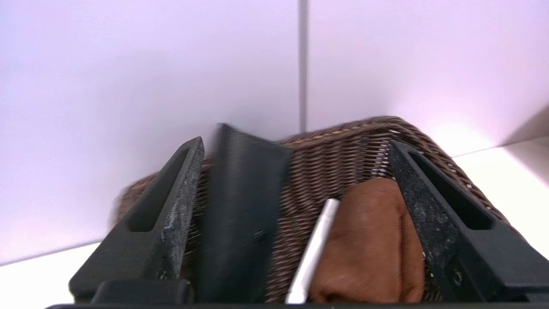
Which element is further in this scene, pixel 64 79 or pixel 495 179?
pixel 495 179

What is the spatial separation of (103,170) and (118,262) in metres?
0.225

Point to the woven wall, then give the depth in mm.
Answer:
(334, 159), 299 mm

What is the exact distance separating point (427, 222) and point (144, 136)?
0.223m

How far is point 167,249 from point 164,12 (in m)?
0.157

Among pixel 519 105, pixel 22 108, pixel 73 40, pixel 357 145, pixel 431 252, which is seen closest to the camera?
pixel 431 252

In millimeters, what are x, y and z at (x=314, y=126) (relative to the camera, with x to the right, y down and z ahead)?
(41, -30, 280)

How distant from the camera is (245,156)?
224 millimetres

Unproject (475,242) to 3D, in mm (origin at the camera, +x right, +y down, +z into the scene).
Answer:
(53, 22, 71)

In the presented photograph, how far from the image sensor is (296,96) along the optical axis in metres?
0.247

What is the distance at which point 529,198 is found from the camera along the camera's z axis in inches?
13.05

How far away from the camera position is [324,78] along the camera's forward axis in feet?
0.791

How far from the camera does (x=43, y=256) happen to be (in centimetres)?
32.5

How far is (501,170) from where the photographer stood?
363 millimetres

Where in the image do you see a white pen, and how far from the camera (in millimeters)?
(315, 253), 284 millimeters

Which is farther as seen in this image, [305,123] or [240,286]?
[305,123]

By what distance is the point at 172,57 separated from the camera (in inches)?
7.74

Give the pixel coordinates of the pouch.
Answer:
(240, 214)

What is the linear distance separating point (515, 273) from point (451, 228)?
0.72 inches

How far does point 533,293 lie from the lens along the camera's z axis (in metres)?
0.061
